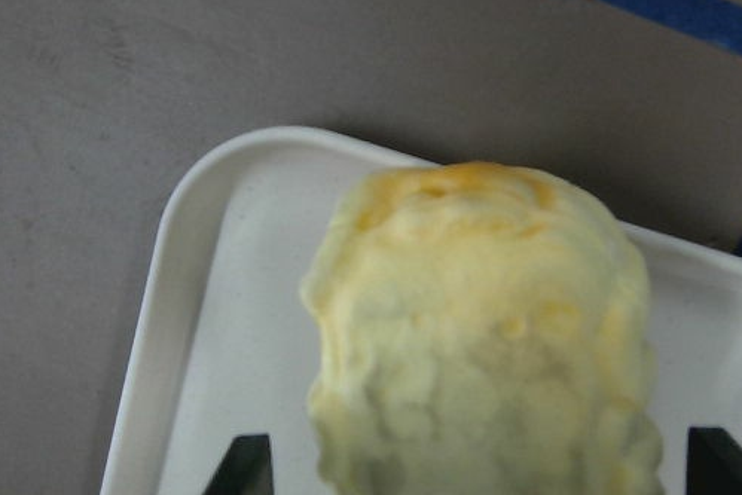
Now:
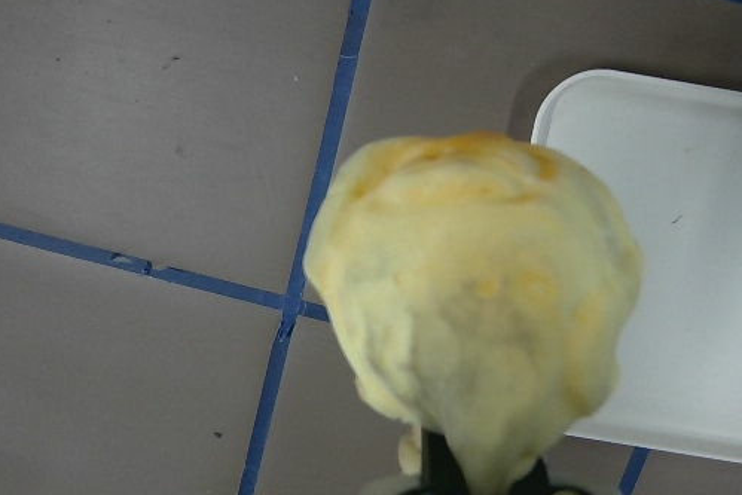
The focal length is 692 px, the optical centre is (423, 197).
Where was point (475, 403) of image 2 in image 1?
moved
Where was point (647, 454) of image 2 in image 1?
out of view
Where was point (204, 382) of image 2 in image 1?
out of view
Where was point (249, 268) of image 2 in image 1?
out of view
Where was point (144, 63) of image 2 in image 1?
out of view
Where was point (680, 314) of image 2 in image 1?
out of view
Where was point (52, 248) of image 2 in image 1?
out of view
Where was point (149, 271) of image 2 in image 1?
out of view
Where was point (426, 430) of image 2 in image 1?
on the gripper
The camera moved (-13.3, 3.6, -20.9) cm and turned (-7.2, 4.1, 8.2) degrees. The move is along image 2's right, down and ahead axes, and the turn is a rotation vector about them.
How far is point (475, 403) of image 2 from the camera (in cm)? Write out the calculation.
Match in image 1: it moved, so can't triangulate
Depth ≈ 12.8 cm
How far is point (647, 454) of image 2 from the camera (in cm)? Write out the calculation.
Match in image 1: out of view, so can't triangulate
Depth ≈ 43.4 cm
